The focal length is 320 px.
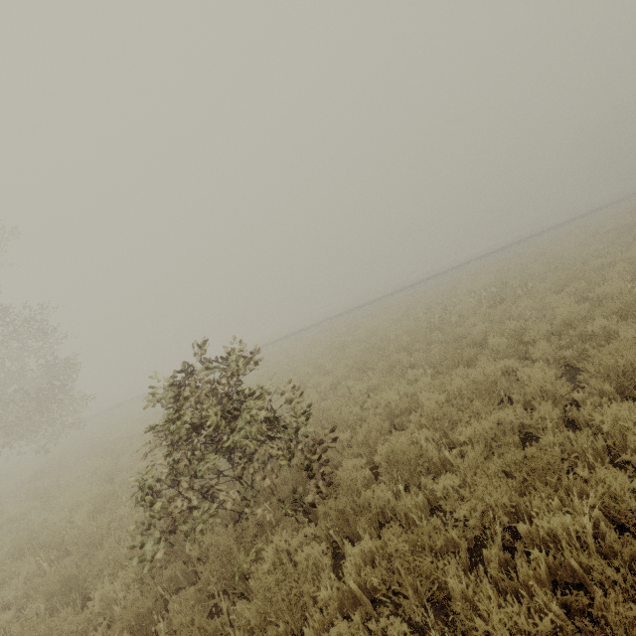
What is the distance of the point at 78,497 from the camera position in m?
8.75

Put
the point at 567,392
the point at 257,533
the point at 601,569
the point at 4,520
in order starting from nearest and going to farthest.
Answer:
the point at 601,569
the point at 257,533
the point at 567,392
the point at 4,520

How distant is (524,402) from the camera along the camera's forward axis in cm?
557

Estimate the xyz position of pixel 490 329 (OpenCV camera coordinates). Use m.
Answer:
(4.89, 0.32, 9.02)

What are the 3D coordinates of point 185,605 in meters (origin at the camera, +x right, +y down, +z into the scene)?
(-1.60, 3.46, 3.83)

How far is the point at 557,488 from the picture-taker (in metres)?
3.57

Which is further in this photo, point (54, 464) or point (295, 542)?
point (54, 464)

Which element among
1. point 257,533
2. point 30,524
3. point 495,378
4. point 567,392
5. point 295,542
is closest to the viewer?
point 295,542

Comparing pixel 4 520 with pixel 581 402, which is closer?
pixel 581 402

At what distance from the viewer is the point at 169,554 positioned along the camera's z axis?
441cm

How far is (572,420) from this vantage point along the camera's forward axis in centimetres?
481

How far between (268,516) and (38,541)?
751 cm

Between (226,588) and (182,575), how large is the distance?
121 centimetres

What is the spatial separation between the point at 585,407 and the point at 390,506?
301 centimetres

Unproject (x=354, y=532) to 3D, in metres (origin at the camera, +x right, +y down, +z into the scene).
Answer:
(0.47, 2.76, 4.10)

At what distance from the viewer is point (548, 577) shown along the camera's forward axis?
2.76 m

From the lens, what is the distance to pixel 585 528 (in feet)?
9.80

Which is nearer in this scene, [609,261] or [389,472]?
[389,472]

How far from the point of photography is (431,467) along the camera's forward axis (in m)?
4.80

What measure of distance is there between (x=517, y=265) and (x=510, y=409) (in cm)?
1627

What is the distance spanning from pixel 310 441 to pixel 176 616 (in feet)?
10.9

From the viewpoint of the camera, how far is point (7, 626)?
477 cm
